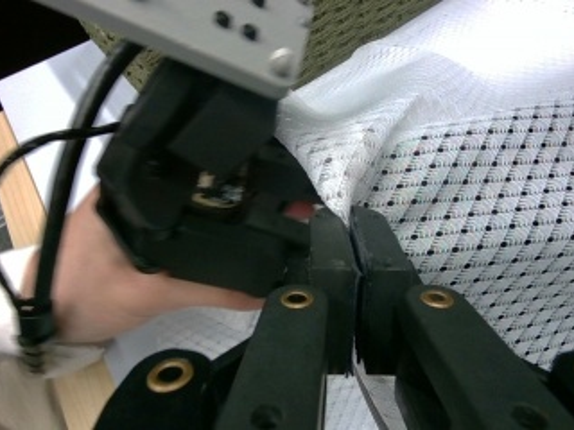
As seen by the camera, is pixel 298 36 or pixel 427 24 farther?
pixel 427 24

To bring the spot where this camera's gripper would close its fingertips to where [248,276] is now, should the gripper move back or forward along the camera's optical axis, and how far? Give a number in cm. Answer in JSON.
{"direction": "forward", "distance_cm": 3.0}

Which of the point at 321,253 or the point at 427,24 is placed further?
the point at 427,24

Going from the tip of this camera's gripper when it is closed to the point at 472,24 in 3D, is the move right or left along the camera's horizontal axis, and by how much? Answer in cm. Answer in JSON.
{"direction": "right", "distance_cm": 15.3}

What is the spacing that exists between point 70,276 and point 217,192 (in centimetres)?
7.9

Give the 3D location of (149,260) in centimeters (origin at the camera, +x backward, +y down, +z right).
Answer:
(-13.5, 1.6, -4.6)

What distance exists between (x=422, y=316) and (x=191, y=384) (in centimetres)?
3.8

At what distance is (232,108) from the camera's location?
10.7 centimetres

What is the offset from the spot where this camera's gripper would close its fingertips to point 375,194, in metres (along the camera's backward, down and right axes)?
(-0.014, -0.013, 0.013)

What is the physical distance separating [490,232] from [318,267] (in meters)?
0.075

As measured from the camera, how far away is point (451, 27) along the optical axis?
0.348 metres

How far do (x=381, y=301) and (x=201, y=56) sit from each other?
6.9 cm

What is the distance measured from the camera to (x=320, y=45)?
33.9cm

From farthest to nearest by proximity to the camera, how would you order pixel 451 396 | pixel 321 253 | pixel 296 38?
pixel 296 38 → pixel 321 253 → pixel 451 396

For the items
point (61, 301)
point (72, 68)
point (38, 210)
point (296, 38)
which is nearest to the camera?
point (296, 38)

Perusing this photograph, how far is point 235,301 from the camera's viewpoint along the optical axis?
6.24 inches

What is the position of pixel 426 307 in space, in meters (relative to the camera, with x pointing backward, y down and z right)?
(-0.066, 0.016, 0.024)

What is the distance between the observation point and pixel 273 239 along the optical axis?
13.9cm

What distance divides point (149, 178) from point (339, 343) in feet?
0.273

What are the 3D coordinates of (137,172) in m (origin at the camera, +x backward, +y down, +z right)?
(-0.126, -0.013, -0.047)

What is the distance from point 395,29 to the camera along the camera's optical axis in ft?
1.213

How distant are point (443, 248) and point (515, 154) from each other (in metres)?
0.043

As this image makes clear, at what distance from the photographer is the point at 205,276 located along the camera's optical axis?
14.0 cm

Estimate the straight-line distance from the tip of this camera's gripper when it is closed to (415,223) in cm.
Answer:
2.9

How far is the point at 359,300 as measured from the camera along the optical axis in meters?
0.080

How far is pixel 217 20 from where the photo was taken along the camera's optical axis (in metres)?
0.100

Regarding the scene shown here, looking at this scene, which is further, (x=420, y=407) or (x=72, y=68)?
(x=72, y=68)
